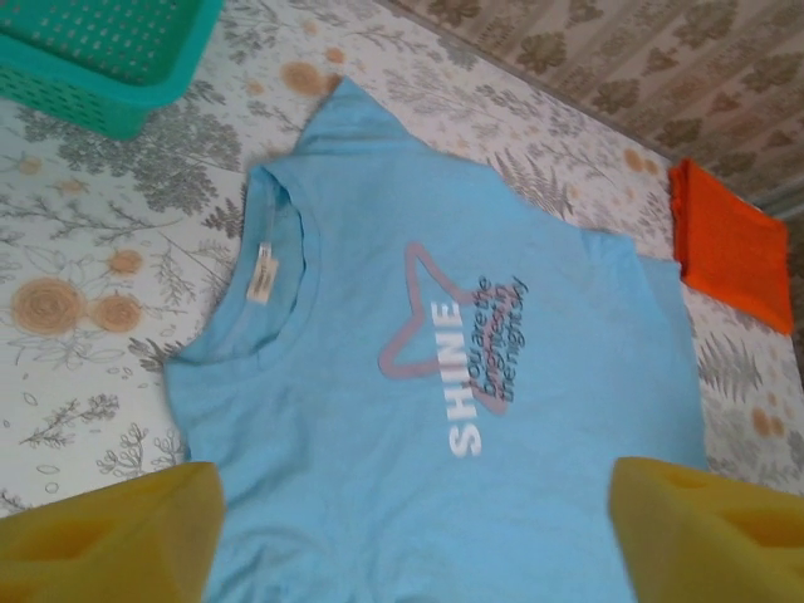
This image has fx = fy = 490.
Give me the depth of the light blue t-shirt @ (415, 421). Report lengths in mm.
I'd estimate 426 mm.
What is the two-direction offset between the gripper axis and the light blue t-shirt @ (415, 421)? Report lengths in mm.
You'd move 5 mm to the right and 207 mm down.
